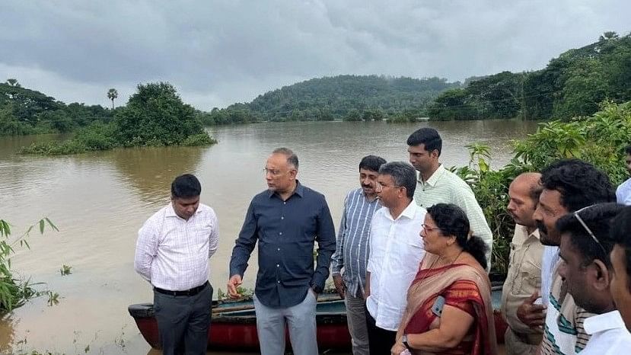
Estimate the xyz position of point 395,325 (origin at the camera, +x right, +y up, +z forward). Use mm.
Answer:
(426, -789, 2375)

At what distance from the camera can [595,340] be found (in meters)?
1.05

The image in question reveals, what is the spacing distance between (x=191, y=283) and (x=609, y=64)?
30.2 m

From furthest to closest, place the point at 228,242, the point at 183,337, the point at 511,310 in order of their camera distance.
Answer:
the point at 228,242 → the point at 183,337 → the point at 511,310

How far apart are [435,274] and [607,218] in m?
0.85

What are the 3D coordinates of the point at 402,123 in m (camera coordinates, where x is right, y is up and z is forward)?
(9.47, 5.85, 48.59)

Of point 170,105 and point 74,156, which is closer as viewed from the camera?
point 74,156

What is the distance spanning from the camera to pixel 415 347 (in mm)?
1963

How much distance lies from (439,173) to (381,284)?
0.97 m

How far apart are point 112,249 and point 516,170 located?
7200 mm

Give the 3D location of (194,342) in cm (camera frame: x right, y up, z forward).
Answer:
(-85, -115, 311)

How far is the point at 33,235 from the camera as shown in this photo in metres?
9.34

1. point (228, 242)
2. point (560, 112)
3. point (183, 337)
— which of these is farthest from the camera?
point (560, 112)

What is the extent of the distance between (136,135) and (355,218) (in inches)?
1174

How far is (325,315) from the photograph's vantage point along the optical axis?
3836 millimetres

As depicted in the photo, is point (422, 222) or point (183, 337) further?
point (183, 337)

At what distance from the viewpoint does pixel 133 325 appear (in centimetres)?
539

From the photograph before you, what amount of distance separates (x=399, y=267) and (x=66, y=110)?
184ft

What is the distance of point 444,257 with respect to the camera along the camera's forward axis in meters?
2.07

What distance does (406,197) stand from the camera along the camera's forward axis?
244cm

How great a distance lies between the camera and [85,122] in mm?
47688

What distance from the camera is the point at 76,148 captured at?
87.4 feet

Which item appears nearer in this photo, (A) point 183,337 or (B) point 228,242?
(A) point 183,337
